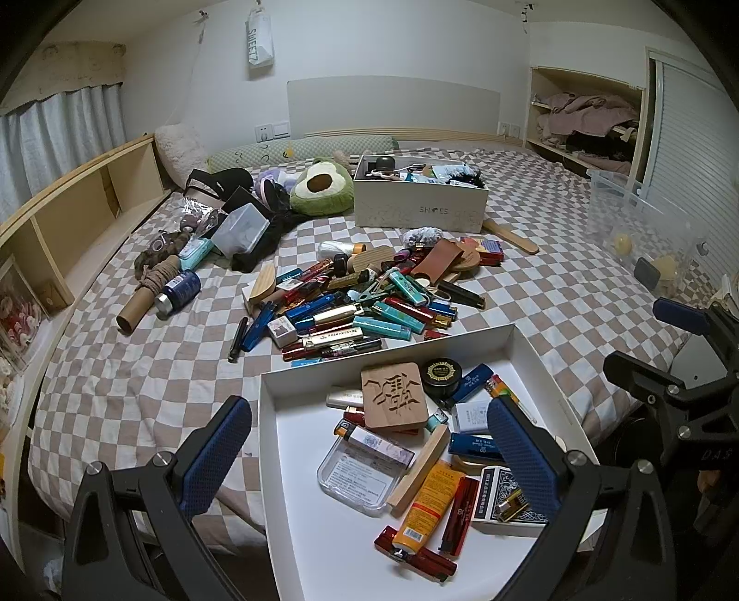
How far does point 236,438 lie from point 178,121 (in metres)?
1.536

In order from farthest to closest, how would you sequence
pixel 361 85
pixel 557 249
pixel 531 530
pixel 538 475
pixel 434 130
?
pixel 434 130, pixel 361 85, pixel 557 249, pixel 531 530, pixel 538 475

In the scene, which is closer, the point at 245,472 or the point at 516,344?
the point at 245,472

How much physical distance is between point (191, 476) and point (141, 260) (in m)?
0.649

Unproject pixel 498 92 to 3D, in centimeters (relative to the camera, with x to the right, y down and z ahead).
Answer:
(74.7, -127.3, 110.5)

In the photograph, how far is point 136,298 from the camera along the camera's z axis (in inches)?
15.25

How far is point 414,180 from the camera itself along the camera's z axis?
1.917ft

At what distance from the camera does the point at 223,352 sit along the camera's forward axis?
36.5cm

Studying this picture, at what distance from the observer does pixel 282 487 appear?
0.238 m

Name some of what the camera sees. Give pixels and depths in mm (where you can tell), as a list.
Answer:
- black round tin [442,374]: 301 mm
- orange tube [427,504]: 207 mm
- white tray [296,377]: 293 mm
- clear plastic case [358,474]
- clear storage bin [647,230]
- carved wooden block [393,398]: 279 mm

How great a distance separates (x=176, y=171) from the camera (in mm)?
836

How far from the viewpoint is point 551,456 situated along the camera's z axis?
6.6 cm

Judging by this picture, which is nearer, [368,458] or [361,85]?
[368,458]

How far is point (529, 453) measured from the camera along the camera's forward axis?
7.3cm

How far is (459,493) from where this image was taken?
0.220m

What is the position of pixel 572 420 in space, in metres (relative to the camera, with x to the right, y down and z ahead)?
(0.220, 0.111, 0.230)

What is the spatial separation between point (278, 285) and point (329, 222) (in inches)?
11.10

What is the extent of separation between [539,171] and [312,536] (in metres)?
1.471
